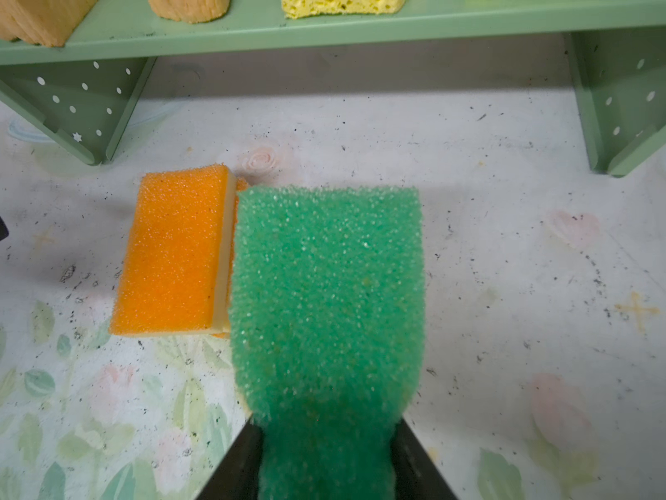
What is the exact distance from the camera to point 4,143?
0.357 metres

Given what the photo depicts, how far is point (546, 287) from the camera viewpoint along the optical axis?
0.707 feet

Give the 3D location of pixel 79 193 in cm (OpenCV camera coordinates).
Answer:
(-28.4, -5.9, 30.8)

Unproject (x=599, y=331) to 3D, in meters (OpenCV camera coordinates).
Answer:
(0.188, 0.054, 0.201)

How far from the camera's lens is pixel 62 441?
0.213 metres

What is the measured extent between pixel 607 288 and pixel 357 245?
0.235 metres

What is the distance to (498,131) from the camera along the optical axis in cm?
27.2

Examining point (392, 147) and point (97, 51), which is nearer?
point (97, 51)

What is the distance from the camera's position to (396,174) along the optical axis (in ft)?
0.879

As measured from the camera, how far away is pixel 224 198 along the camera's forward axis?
20.6 centimetres

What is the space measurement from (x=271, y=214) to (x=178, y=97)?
13.94 inches

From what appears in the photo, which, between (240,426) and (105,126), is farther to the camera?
(105,126)

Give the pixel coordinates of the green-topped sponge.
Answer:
(326,294)

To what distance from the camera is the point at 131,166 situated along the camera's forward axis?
1.028ft

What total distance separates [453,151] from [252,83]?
0.791 feet

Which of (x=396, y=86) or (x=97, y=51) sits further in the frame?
(x=396, y=86)

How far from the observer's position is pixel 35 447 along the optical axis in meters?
0.214

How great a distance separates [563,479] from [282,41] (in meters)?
0.301
